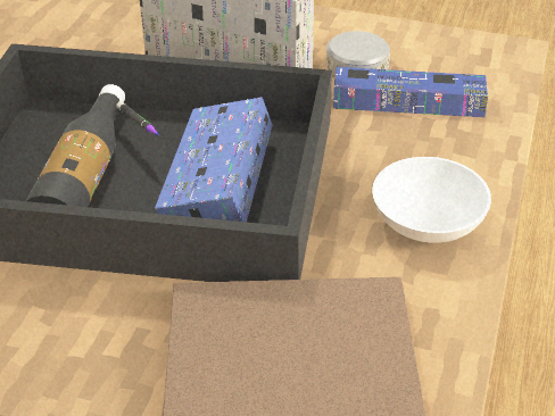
Tell me the distance from the camera to the can located at <357, 51>.
A: 126.8 cm
B: 185.9 cm
C: 272.7 cm
A

From this vantage point, how far off is the bowl located at <431, 198>?
A: 53.0 cm
B: 108.7 cm
C: 456.6 cm
D: 222.8 cm
B

Depth to the box located at <224, 11>, please.
A: 177.7 cm
B: 117.1 cm
B

How far does the spot at pixel <287, 67> lie from the point of view of this shot?
A: 237.5 cm
B: 57.1 cm
C: 28.0 cm
D: 116.5 cm
D

Can you estimate how far the bowl located at <431, 198> is from the box located at <224, 11>?
A: 17.2 cm
B: 67.7 cm
C: 34.1 cm
C

Where along the depth axis is the spot at pixel <134, 25>, counting from the camera?
A: 138.8 cm
B: 88.9 cm
A

